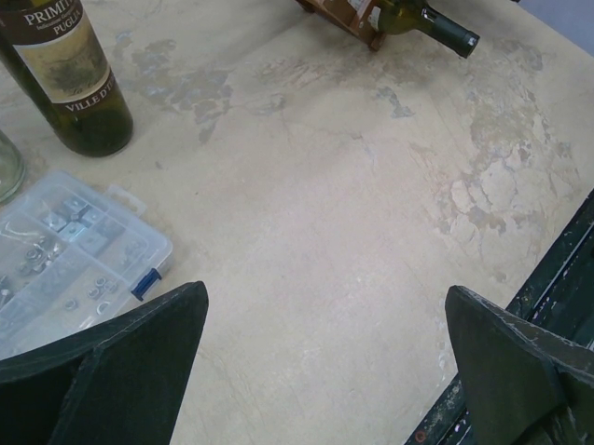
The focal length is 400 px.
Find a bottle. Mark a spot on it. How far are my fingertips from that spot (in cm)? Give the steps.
Where the fingertips would meet: pixel (325, 291), depth ≈ 14.8 cm
Bottle: pixel (36, 32), depth ≈ 29.1 cm
Forward = object depth − fingertip depth = 29.1 − 14.8 = 14.3 cm
Right of the fingertips ≈ -21.8 cm
Down from the fingertips ≈ -16.6 cm
Straight-line distance = √(forward² + right² + down²) = √(14.3² + (-21.8)² + (-16.6)²) = 30.9 cm
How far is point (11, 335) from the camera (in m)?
0.32
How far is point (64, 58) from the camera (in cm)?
31.7
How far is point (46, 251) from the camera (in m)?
0.37
